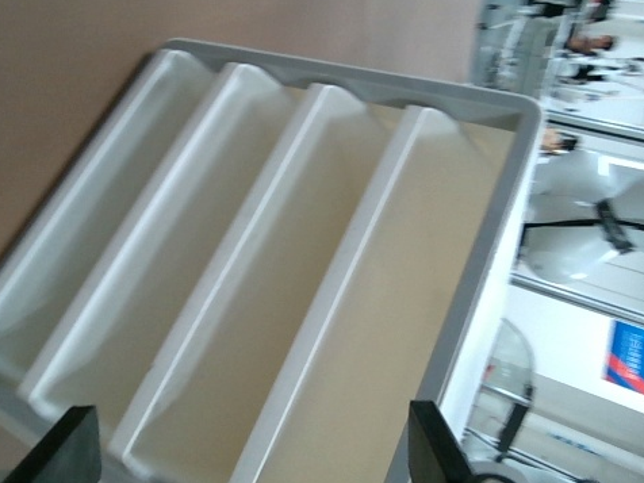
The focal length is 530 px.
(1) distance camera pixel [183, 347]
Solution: 27.9 cm
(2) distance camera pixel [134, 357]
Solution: 33.0 cm
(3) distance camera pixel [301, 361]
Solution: 26.3 cm
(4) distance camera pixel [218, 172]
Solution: 36.5 cm
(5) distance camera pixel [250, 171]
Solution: 37.2 cm
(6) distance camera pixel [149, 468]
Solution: 26.7 cm
